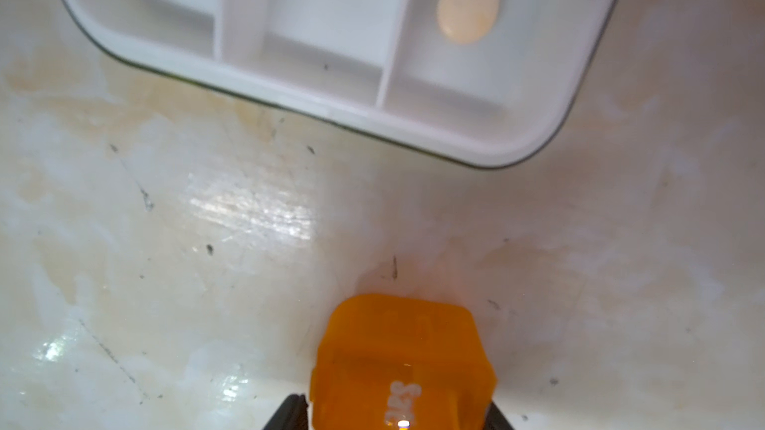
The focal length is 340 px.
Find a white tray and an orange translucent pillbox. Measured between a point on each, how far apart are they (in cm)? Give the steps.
White tray: pixel (230, 20), depth ~ 5.9 cm
Orange translucent pillbox: pixel (403, 375), depth ~ 7.6 cm
Offset in the image plane ~ 7.2 cm
Depth offset = 7.6 - 5.9 = 1.7 cm
Total distance = sqrt(offset in the image plane**2 + depth offset**2) = sqrt(7.2**2 + 1.7**2) = 7.4 cm
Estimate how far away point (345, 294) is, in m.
0.10
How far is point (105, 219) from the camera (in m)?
0.09
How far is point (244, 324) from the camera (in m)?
0.10
